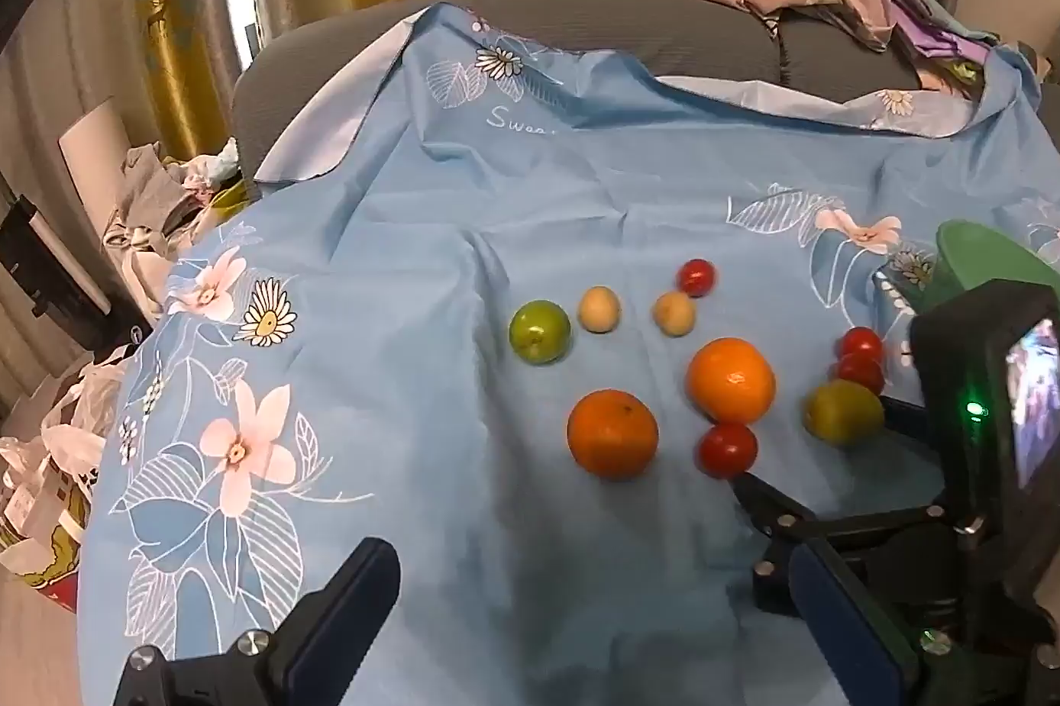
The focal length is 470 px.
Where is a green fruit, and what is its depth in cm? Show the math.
Position in the image: (541, 329)
Opposite edges: (518, 310), (563, 354)
Span in the image = sqrt((563 - 518)**2 + (354 - 310)**2) = 63 px
Real span ~ 3.5 cm
Distance = focal length * real span / span in the image = 470 * 3.5 / 63 = 26.1 cm
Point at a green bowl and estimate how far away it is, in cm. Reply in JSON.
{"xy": [974, 253], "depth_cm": 28.3}
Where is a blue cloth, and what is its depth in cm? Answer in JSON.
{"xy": [575, 677], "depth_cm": 13.9}
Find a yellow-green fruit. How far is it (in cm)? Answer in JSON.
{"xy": [842, 411], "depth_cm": 21.8}
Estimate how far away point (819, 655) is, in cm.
14.6
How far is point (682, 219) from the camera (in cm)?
32.5
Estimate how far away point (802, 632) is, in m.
0.15
